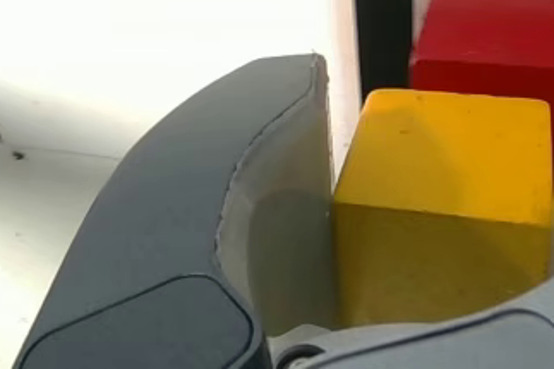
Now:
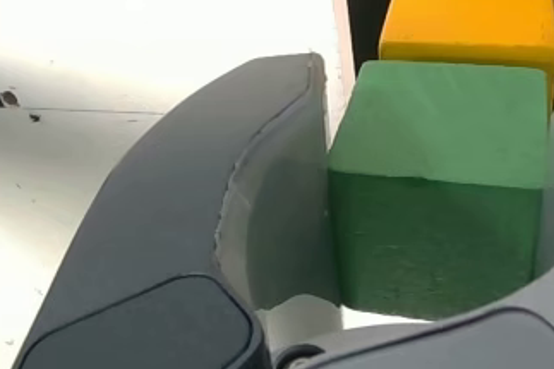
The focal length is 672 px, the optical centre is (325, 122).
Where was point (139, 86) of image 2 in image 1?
[129, 135]
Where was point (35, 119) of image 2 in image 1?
[18, 156]
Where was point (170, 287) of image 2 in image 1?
on the gripper
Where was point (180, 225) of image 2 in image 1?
on the gripper
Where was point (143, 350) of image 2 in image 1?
on the gripper
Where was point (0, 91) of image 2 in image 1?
out of view
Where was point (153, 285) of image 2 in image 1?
on the gripper
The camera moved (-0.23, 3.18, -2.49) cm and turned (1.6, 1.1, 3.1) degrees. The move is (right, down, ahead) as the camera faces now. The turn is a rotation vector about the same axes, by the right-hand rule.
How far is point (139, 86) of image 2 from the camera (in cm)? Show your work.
Same point in image 1: (129, 135)
Lens distortion: small
Without the rotation = (129, 135) rotated by (-1.6, -1.1, -3.1) degrees = (116, 165)
Parallax in y = 165 − 86 = 79 px
Pixels from centre = 165 − 122 = 43 px
Depth = (focal length × move down − pixels from centre × move ahead) / parallax = (672 × 3.18 − 43 × (-2.49)) / 79 = (2136.96 − (-107.07)) / 79 = 2244.03 / 79 = 28.4 cm
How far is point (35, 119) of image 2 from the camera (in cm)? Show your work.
Same point in image 1: (18, 156)
Lens distortion: small
Without the rotation = (18, 156) rotated by (-1.6, -1.1, -3.1) degrees = (4, 192)
Parallax in y = 192 − 119 = 73 px
Pixels from centre = 192 − 122 = 70 px
Depth = (focal length × move down − pixels from centre × move ahead) / parallax = (672 × 3.18 − 70 × (-2.49)) / 73 = (2136.96 − (-174.3)) / 73 = 2311.26 / 73 = 31.7 cm
